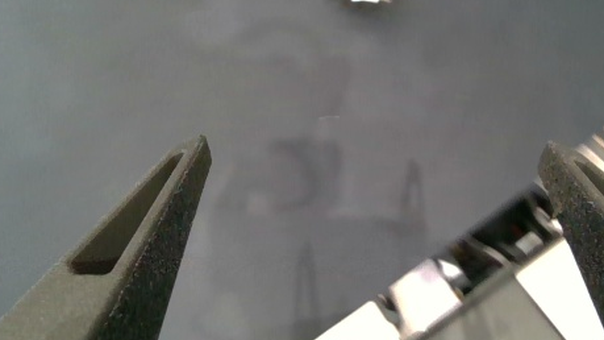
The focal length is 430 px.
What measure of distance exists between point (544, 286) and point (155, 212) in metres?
0.282

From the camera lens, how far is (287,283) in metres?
0.270

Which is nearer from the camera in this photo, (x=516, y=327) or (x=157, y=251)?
(x=157, y=251)

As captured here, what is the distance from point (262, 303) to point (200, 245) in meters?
0.053

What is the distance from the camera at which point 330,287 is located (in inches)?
10.69

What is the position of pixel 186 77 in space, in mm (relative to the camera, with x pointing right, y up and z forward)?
(-67, 54, 255)

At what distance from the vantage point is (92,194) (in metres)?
0.258

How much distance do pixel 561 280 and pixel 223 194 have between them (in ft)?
0.773

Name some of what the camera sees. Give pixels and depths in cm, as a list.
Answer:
- shiny metal structure (471,322): 27.9 cm

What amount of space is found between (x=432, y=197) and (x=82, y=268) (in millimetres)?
226

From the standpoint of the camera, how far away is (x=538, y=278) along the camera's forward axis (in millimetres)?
280

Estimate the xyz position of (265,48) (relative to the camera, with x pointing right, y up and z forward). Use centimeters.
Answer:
(-2.1, 7.3, 25.6)

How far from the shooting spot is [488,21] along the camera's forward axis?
10.30 inches

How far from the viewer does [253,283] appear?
0.881ft

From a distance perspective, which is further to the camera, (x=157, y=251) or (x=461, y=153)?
(x=461, y=153)

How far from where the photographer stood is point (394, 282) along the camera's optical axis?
0.274 m

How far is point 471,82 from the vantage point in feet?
0.869

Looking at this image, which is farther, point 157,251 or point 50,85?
point 50,85
